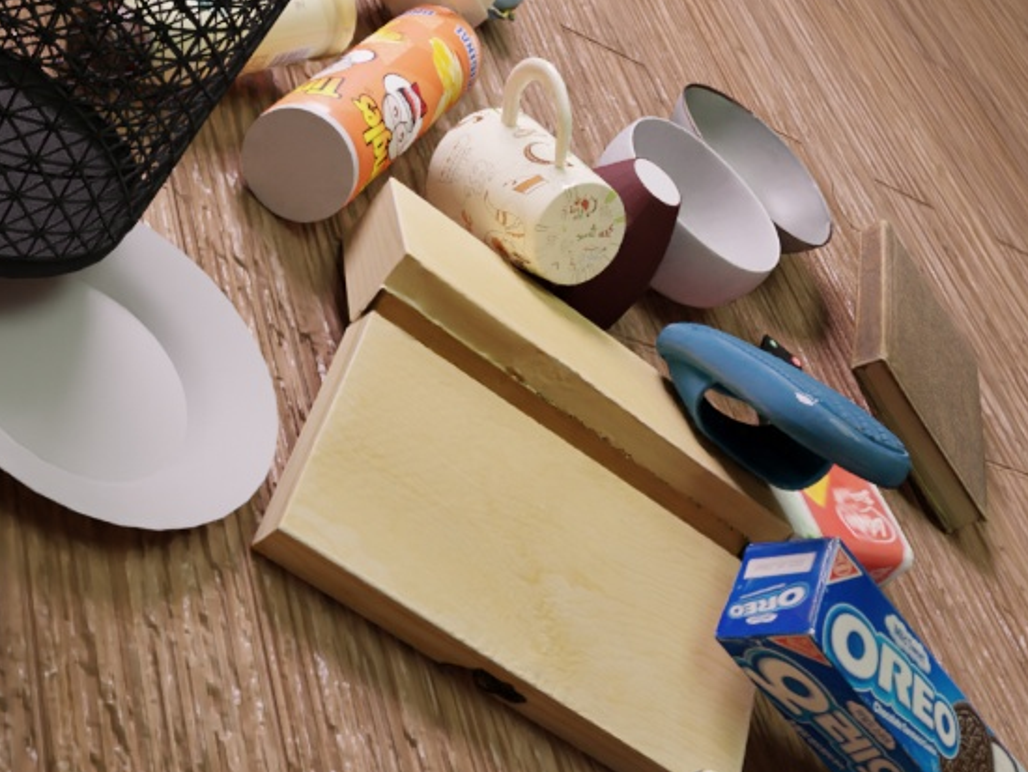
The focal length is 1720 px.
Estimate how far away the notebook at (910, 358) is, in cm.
121.5
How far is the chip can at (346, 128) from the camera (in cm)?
95.3
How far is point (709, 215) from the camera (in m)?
1.078
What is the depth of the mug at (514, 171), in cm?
93.3
